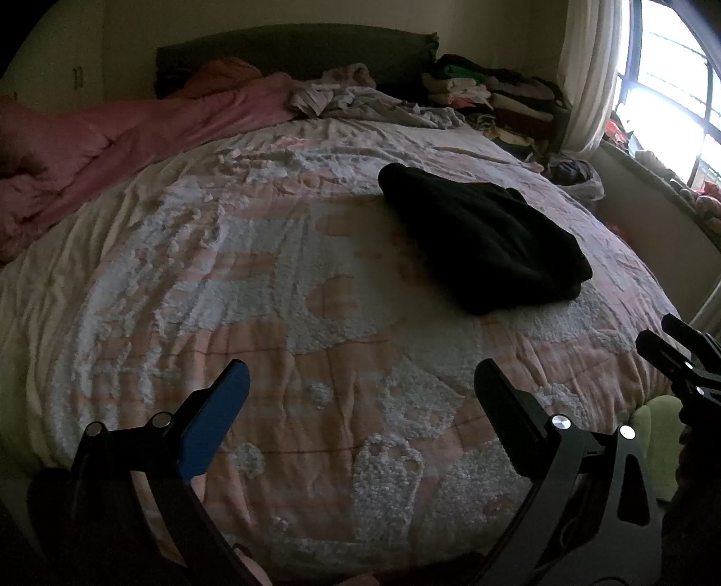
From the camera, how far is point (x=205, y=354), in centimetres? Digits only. 18.5
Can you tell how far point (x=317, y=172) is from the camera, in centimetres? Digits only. 41.9
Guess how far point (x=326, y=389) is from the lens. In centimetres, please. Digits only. 18.0
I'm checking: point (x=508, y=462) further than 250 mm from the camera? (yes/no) no
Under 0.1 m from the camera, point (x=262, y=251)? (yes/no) no
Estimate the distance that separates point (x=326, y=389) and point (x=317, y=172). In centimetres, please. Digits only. 35.2
